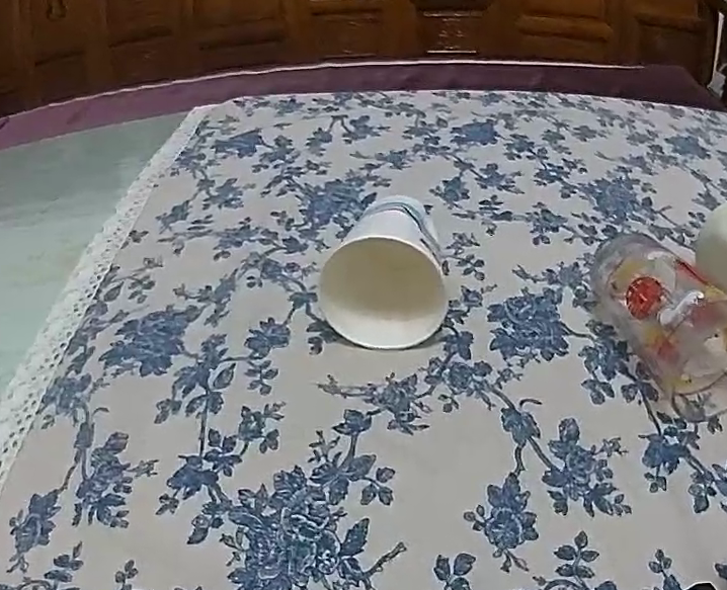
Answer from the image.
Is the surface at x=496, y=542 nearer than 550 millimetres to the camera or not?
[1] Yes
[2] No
1
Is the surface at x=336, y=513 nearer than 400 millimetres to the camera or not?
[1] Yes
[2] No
1
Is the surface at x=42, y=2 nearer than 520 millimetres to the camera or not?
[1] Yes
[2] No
2
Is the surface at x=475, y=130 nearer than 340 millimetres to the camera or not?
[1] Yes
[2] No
2
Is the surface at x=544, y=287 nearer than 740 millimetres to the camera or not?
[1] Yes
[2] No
1
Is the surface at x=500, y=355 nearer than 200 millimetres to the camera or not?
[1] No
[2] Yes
1
